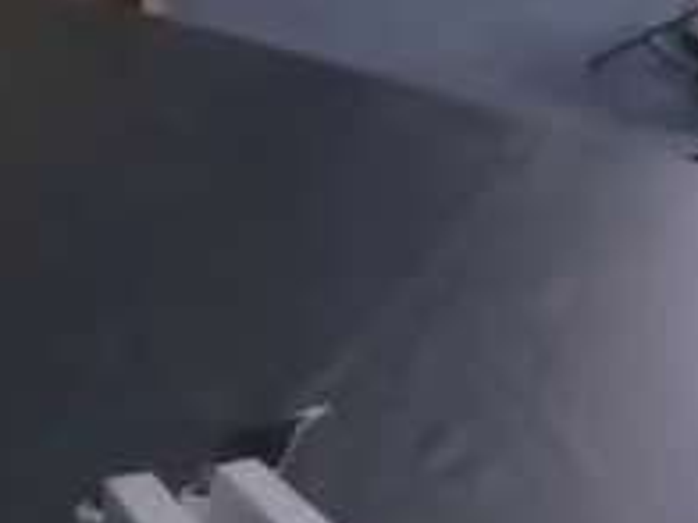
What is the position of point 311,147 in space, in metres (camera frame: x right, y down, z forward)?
(-0.017, -0.056, 0.580)

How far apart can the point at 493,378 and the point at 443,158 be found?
194 millimetres

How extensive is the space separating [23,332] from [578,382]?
0.637 ft

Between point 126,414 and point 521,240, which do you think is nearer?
point 126,414

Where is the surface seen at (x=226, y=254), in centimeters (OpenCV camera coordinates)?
(-4.7, -0.4, 48.1)

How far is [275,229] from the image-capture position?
50.4 centimetres

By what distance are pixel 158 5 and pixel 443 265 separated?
0.846 metres

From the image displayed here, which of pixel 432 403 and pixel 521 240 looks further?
pixel 521 240

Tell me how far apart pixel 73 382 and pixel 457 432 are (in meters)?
0.125

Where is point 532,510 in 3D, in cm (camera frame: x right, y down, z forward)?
(5.7, 7.6, 36.3)

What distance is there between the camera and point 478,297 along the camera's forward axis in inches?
18.58

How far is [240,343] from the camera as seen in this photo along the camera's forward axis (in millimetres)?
426

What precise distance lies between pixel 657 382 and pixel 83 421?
0.203 m

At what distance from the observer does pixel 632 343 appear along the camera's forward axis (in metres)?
0.455

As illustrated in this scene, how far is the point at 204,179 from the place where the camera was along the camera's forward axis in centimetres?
53.7

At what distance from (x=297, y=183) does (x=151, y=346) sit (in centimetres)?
15.0

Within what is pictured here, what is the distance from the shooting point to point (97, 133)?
22.23 inches

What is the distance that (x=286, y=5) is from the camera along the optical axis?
359.2 cm

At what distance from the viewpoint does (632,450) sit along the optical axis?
0.394 metres

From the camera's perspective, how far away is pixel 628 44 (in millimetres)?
3559
